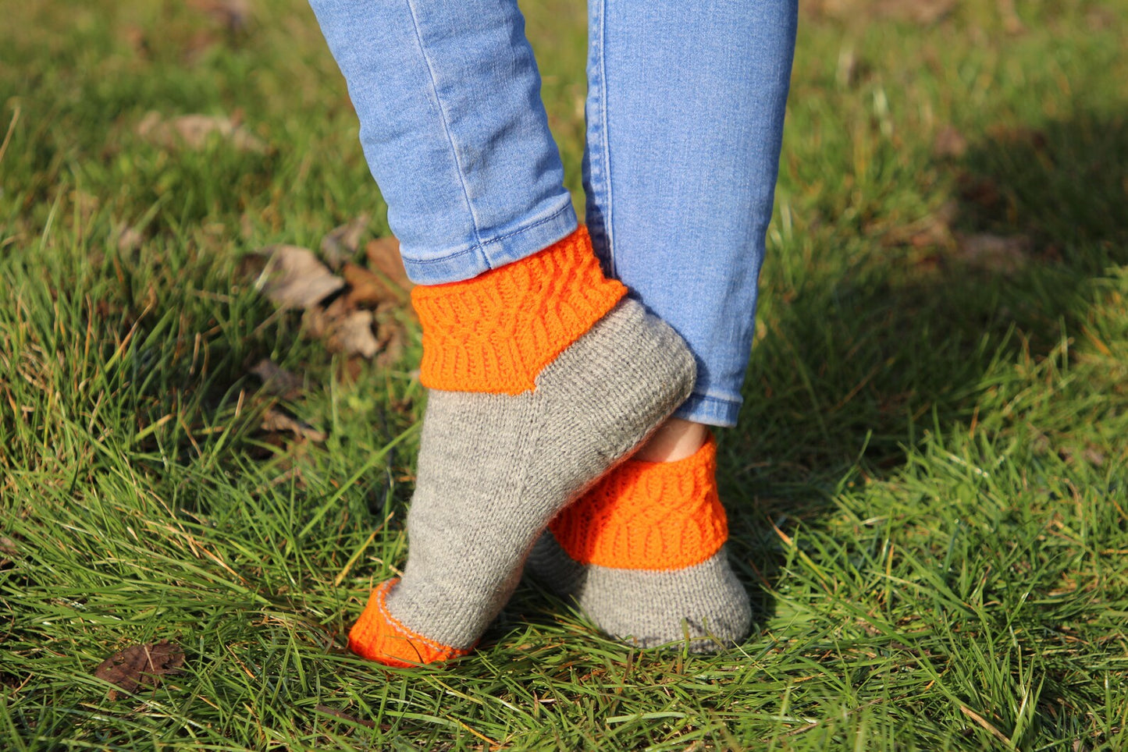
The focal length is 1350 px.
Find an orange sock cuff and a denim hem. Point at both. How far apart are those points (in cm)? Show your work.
Orange sock cuff: pixel (511, 318), depth ≈ 68.3 cm
Denim hem: pixel (496, 248), depth ≈ 66.3 cm
Offset across the image ≈ 3.4 cm
Depth offset = 68.3 - 66.3 = 2.0 cm
Straight-line distance = √(offset across the image² + depth offset²) = √(3.4² + 2.0²) = 3.9 cm
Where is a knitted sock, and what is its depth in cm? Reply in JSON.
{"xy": [514, 434], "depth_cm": 70.2}
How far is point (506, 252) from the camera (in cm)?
66.5
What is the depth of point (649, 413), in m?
0.694
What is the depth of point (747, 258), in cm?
70.7
